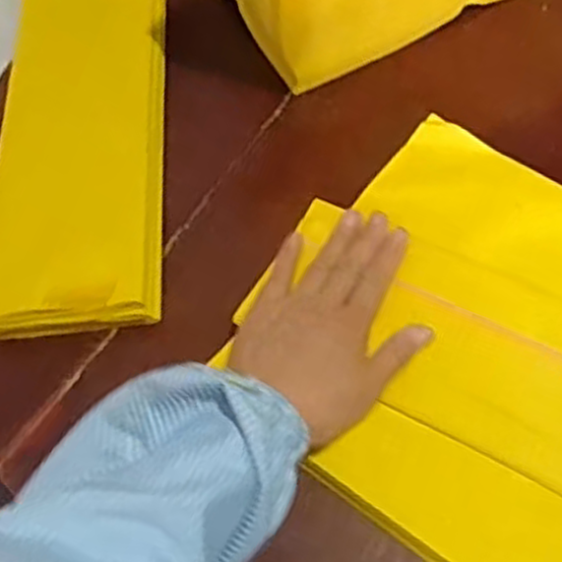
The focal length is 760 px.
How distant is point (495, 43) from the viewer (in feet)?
2.174

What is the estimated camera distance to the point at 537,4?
672mm

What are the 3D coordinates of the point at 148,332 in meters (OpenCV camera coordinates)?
(-0.091, 0.036, 0.547)

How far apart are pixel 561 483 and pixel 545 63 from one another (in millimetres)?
384

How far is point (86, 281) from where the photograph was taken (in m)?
0.532

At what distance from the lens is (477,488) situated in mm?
454

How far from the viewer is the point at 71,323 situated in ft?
1.739

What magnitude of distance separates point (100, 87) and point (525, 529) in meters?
0.446

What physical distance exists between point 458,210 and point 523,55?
21.2 centimetres

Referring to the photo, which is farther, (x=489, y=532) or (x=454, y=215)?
(x=454, y=215)

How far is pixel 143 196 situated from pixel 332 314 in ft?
0.589

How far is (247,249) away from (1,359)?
0.629 feet

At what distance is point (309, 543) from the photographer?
454mm

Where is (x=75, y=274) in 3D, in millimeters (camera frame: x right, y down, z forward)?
(-137, -5, 537)

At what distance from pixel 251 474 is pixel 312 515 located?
98mm

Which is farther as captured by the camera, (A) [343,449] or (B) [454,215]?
(B) [454,215]

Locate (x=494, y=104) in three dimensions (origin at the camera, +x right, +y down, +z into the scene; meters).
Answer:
(0.187, -0.154, 0.647)

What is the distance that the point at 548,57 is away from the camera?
0.656 m

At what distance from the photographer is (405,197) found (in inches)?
21.43

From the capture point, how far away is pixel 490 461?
18.06 inches

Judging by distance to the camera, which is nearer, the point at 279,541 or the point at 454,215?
the point at 279,541
